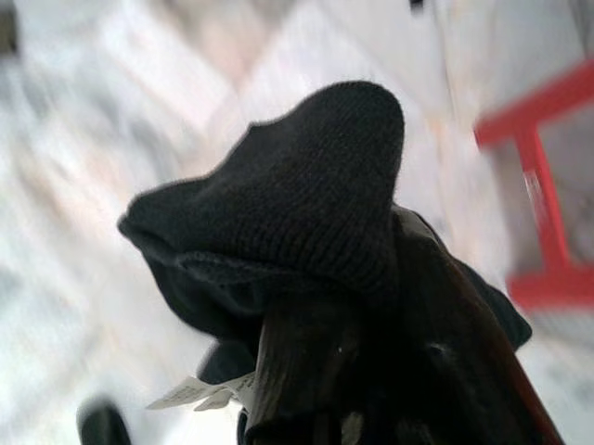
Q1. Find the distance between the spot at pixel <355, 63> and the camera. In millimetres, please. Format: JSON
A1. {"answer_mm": 721}

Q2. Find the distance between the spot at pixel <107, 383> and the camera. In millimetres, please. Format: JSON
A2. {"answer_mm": 634}

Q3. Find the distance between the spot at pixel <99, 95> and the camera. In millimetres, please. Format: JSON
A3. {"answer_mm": 715}

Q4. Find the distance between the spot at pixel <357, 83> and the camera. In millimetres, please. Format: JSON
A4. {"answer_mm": 75}

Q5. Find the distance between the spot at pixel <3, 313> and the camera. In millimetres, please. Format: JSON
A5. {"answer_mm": 658}

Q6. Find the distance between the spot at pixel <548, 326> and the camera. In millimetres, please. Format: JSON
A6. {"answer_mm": 628}

